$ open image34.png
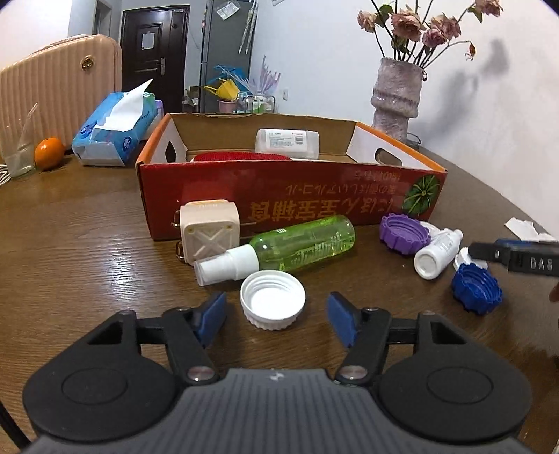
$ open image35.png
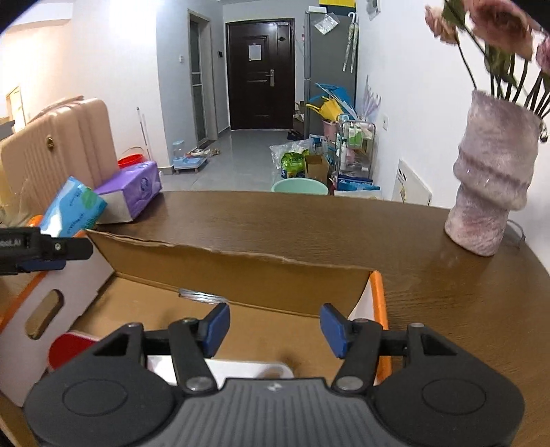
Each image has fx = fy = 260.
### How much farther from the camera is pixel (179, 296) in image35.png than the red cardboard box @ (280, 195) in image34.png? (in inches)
1.8

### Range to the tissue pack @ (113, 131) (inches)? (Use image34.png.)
11.4

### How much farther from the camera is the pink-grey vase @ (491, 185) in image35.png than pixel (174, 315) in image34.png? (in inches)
5.9

